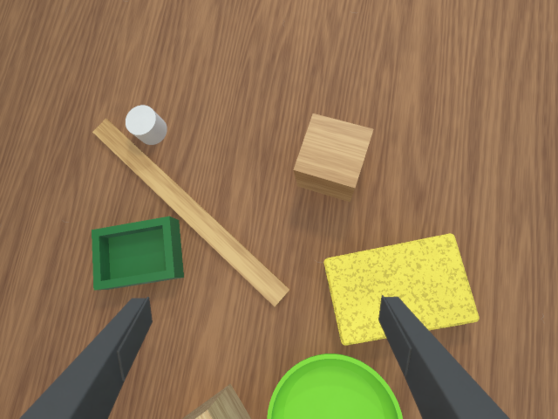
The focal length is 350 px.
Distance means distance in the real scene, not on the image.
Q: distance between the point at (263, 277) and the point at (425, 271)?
14.3 cm.
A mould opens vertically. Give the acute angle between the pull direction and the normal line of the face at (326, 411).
0°.
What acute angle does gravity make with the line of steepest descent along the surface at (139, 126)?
90°.
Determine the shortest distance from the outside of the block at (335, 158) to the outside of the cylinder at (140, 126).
15.4 cm.
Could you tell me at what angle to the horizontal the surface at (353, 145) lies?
0°.
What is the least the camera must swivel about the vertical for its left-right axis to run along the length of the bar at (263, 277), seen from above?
42°.
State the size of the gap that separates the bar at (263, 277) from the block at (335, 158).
8.0 cm.
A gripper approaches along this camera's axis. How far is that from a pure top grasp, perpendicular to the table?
13°.
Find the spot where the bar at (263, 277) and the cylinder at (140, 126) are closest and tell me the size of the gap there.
0.8 cm.
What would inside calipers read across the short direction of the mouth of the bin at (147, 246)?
4.3 cm.
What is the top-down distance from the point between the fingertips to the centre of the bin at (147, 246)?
15.8 cm.
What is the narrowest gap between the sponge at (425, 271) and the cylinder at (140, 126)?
21.4 cm.
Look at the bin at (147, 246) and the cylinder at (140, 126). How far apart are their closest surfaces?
8.7 cm.
